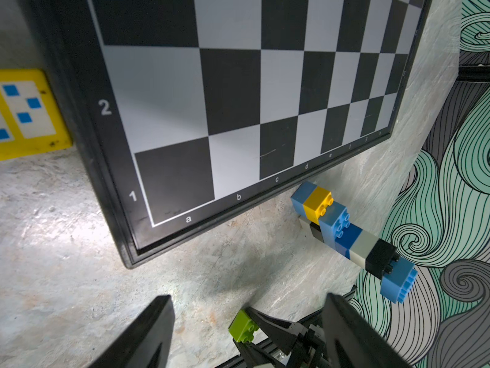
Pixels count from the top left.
* **width across the lime-green lego brick at (242, 328):** 3.4 cm
* **straight-line distance the chequered board at (248, 85) to the lime-green lego brick at (242, 328):** 27.7 cm
